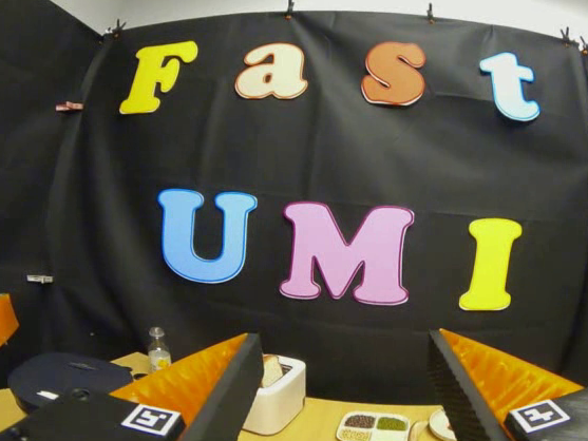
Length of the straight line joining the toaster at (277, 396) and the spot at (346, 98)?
35.6 in
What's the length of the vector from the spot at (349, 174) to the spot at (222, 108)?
18.6 in
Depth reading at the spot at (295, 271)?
36.4 in
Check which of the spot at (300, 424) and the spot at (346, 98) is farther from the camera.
The spot at (346, 98)
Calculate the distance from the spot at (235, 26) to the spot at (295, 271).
37.7 in
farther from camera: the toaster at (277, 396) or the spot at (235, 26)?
The spot at (235, 26)
